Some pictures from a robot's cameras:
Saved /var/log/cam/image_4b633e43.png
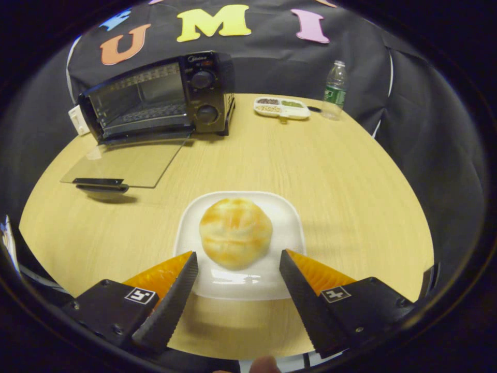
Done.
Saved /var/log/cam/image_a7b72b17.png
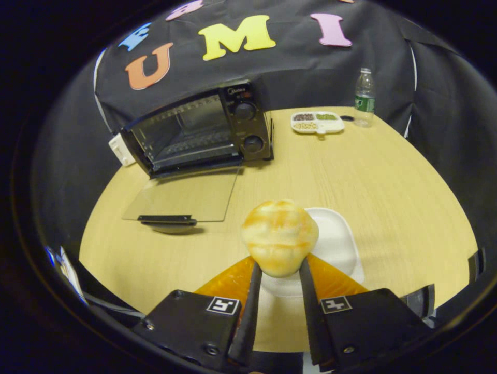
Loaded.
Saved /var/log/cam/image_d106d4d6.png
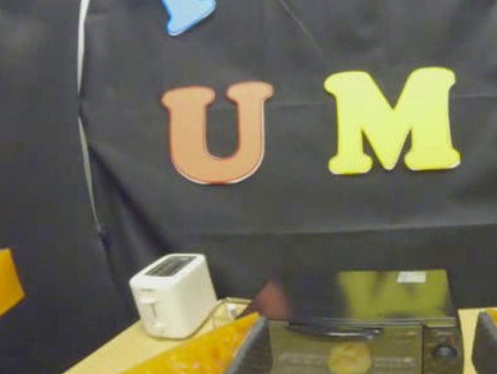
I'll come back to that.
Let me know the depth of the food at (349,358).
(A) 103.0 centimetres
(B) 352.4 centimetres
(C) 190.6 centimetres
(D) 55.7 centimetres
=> D
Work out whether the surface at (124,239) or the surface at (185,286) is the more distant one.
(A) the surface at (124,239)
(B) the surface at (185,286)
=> A
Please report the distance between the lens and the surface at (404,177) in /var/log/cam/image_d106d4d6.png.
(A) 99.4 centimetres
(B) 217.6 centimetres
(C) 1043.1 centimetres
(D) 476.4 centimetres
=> A
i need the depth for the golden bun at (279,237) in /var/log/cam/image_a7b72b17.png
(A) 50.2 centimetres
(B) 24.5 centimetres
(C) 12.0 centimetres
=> C
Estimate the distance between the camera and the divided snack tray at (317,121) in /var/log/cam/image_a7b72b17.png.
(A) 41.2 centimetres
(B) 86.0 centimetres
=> A
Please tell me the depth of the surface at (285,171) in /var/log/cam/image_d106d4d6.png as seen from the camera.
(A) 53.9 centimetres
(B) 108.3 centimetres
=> B
